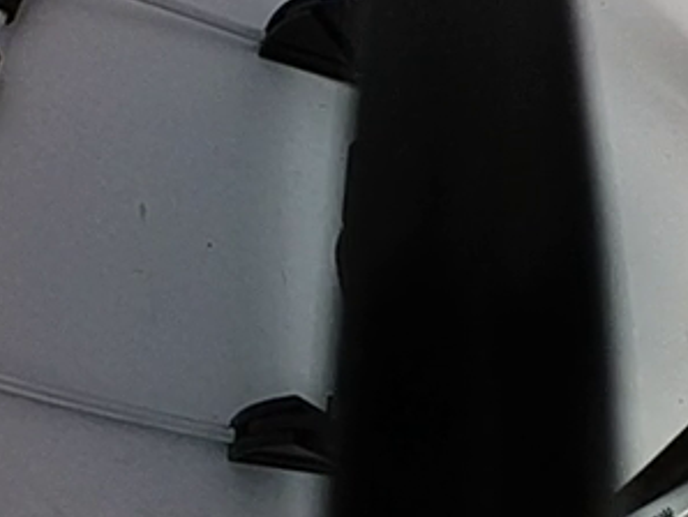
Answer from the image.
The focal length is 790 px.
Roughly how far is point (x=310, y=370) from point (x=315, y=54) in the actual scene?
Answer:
Approx. 12.5cm.
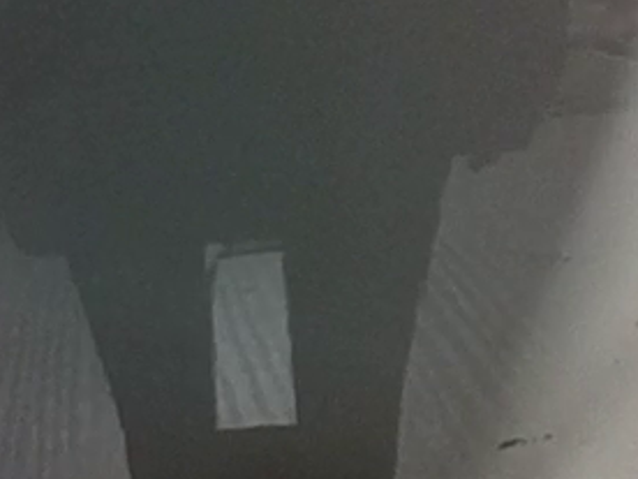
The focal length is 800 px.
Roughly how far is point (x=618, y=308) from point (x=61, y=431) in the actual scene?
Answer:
Approx. 5.5cm.
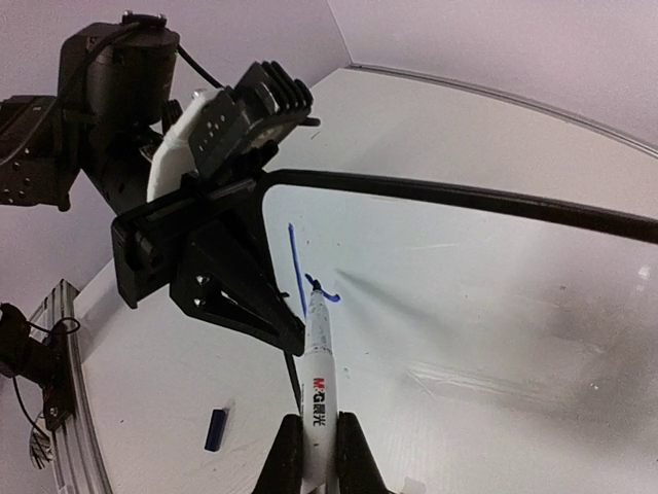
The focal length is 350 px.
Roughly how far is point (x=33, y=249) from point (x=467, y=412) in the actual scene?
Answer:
Approx. 69.7cm.
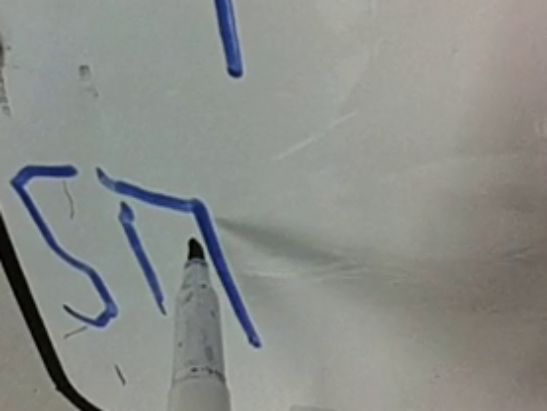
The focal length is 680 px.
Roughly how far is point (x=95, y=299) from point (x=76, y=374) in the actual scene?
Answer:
Approx. 3.6cm.
